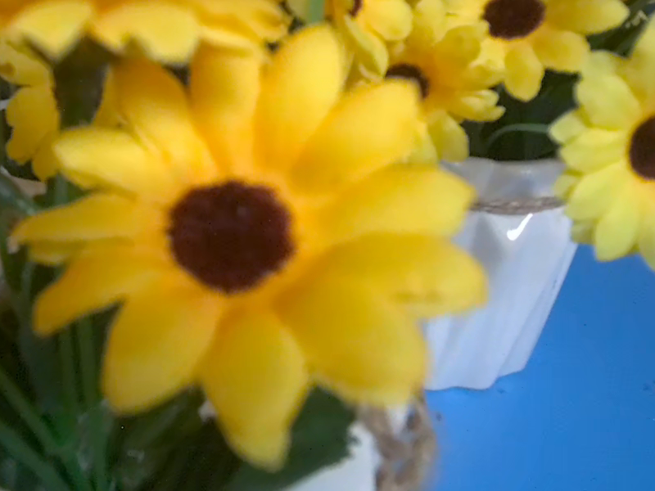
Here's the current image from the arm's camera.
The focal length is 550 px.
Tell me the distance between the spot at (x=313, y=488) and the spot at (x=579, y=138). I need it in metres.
Around 0.070 metres.

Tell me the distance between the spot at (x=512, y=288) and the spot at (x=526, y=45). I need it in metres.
Around 0.081 metres.

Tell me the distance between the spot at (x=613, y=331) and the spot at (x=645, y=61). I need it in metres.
Around 0.175 metres.

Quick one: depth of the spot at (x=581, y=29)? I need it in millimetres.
I'd estimate 134 millimetres.

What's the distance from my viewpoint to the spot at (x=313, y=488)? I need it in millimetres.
The depth is 81 millimetres.

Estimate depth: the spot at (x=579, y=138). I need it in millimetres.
That's 109 millimetres.

